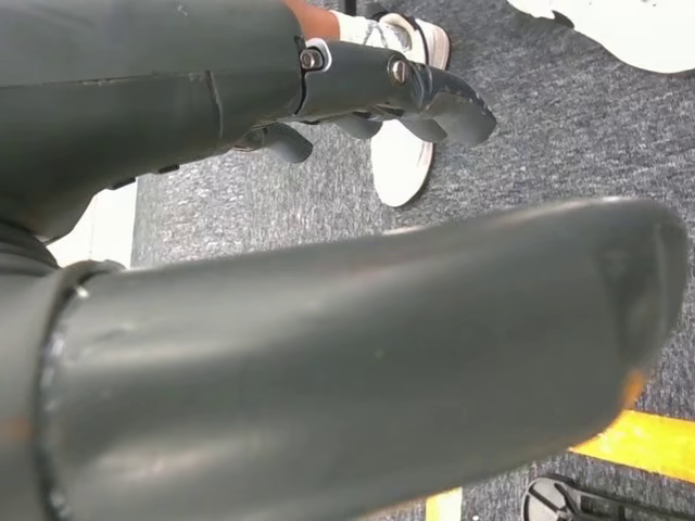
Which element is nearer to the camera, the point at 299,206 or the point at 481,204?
the point at 481,204

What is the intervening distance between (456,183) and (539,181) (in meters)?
0.105

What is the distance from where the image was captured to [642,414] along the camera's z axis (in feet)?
1.419

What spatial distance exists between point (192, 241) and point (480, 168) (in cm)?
70.5

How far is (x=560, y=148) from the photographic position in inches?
19.88

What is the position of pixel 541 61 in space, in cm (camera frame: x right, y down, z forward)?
(21.6, -22.2, 52.3)

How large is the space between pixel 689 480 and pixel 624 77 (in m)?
0.380

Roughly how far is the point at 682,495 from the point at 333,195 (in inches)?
22.07

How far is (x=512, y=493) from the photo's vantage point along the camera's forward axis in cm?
50.9

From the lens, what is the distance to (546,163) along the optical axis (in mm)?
514

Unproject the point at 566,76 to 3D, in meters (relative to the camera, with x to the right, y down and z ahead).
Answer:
(0.235, -0.198, 0.504)

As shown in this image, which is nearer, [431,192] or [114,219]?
[431,192]

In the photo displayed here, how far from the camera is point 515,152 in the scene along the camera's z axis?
54.0 cm

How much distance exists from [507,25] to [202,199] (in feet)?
2.363

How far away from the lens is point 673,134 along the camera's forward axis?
436 mm

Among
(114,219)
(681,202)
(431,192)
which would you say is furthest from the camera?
(114,219)

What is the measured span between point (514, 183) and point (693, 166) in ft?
0.553

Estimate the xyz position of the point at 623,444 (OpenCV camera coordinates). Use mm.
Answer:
(261, 174, 439)

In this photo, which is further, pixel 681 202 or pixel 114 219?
pixel 114 219

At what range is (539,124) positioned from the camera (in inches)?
20.57

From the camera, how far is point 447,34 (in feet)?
1.993

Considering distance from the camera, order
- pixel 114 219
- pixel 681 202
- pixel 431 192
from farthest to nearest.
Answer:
1. pixel 114 219
2. pixel 431 192
3. pixel 681 202

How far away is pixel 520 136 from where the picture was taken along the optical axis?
53.6 centimetres
